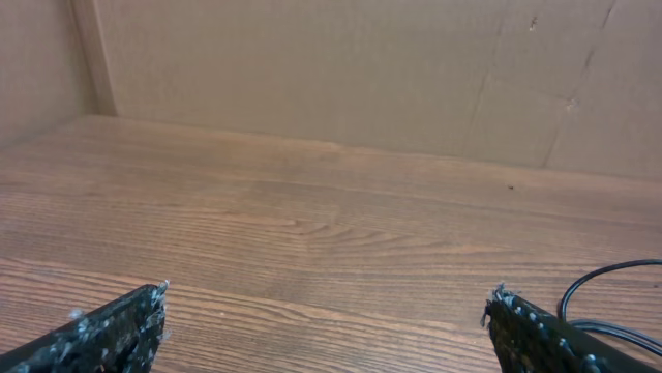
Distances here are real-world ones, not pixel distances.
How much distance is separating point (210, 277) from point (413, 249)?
0.219 meters

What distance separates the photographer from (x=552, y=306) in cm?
32.2

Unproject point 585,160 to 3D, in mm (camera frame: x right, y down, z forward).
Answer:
(451, -48, 591)

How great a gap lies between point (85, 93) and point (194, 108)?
0.792ft

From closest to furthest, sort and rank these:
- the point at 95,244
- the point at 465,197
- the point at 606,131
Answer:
the point at 95,244
the point at 465,197
the point at 606,131

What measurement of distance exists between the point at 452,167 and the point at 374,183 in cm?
16.2

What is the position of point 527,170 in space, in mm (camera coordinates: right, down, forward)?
(342, -29, 586)

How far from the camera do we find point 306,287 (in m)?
0.322

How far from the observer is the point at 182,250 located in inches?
13.93

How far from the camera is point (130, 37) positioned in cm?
59.9

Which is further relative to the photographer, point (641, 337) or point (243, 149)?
point (243, 149)

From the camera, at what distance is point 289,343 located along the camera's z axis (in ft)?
0.885

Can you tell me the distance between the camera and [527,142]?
1.937 ft

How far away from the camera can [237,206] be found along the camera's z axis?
0.430 meters

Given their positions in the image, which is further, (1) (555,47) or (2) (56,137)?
(2) (56,137)

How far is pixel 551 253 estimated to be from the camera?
393 mm

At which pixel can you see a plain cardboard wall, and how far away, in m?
[310, 72], 0.584 m

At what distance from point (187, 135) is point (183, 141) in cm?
2.9
